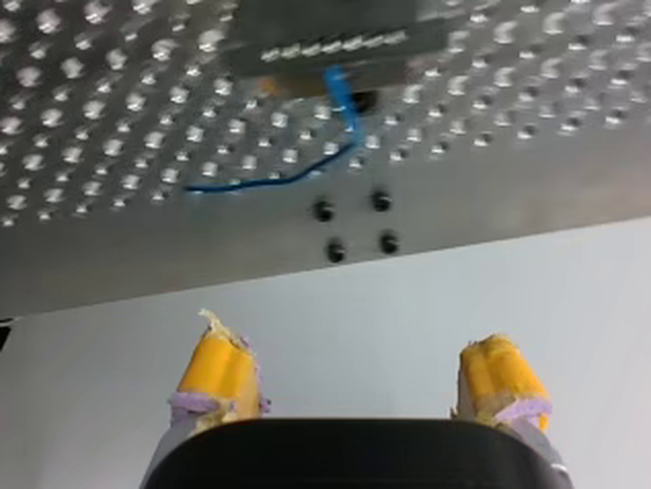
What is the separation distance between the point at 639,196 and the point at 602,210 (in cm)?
1.9

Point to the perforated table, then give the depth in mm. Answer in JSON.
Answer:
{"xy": [528, 204], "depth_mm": 317}

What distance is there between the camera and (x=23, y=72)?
0.27 meters

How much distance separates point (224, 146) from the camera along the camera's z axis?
295mm

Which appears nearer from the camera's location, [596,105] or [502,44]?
[502,44]

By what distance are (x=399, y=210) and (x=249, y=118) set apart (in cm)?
9.0

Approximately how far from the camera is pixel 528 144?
29.2 centimetres

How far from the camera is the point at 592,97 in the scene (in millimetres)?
277

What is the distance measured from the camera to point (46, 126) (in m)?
0.29

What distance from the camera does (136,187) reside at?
1.017ft

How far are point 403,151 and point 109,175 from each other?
14.2 centimetres

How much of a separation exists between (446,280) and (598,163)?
479mm

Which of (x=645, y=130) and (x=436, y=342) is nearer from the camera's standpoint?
(x=645, y=130)

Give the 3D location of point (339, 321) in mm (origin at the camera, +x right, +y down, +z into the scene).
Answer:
(17, 92, 736)

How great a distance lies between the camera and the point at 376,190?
0.31 meters

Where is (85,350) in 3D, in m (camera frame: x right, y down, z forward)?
(-0.305, 0.135, 0.799)

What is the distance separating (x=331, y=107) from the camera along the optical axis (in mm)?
280

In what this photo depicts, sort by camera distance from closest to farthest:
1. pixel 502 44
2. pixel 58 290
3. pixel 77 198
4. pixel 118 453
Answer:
pixel 502 44 → pixel 77 198 → pixel 58 290 → pixel 118 453
